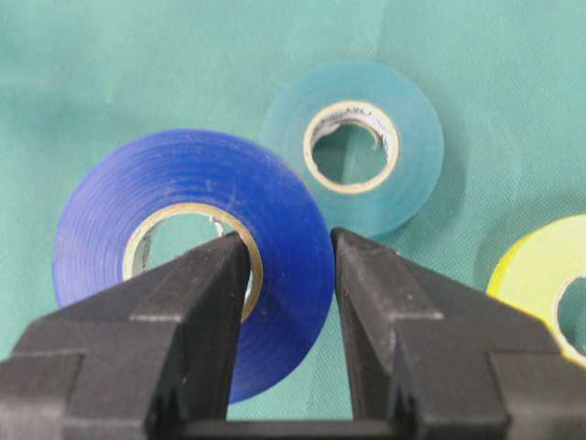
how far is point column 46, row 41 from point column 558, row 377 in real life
About 25.9 cm

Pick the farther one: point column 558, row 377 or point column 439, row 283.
Point column 439, row 283

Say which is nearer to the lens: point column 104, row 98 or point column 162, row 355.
Point column 162, row 355

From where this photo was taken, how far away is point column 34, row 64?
About 26.4 cm

